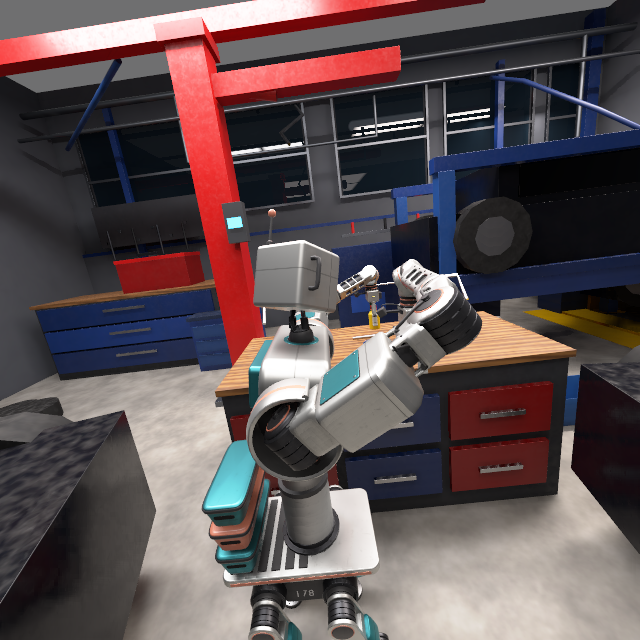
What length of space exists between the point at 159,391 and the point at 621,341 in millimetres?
5430

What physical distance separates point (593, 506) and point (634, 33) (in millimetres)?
6895

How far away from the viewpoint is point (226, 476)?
93.7 cm

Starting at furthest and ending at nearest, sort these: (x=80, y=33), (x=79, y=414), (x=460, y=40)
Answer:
(x=460, y=40) > (x=79, y=414) > (x=80, y=33)

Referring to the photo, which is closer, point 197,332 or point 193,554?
point 193,554

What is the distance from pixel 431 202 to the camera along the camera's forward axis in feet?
18.209

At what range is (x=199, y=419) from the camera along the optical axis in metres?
2.899

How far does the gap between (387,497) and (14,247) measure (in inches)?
237.30

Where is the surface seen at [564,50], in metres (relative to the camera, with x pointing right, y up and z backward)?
(4.066, 4.482, -4.964)

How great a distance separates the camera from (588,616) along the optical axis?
1.137 m

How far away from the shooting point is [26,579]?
0.683 m

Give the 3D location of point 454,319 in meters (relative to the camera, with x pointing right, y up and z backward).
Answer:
(0.216, 0.001, -0.479)

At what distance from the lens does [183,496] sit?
1.972 meters

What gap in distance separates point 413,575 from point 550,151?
10.353 feet

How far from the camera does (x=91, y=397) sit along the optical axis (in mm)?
3742

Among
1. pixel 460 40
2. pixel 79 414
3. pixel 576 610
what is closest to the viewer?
pixel 576 610

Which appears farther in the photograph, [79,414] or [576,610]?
[79,414]

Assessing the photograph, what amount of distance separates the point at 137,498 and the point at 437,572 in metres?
1.388

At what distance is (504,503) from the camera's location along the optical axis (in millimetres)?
1634

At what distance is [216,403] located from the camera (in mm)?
3079

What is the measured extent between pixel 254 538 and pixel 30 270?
231.28 inches

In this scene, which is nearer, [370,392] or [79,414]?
[370,392]

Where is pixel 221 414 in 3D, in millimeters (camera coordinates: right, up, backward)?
(-970, -930, -2938)
